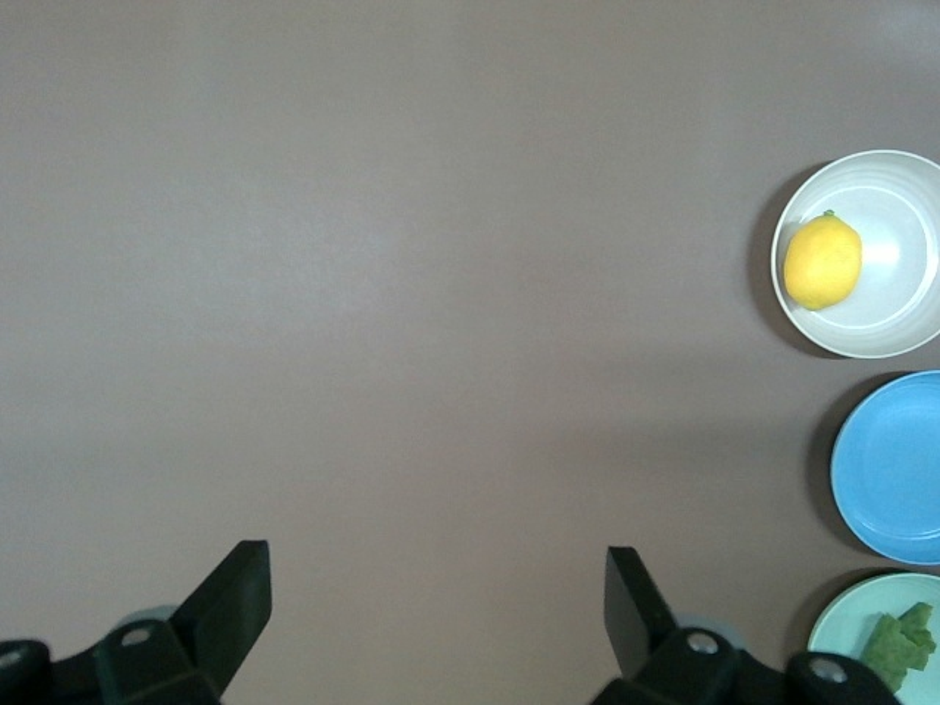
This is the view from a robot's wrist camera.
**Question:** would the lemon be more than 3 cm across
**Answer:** Yes

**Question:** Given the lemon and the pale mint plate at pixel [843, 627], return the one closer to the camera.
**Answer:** The lemon

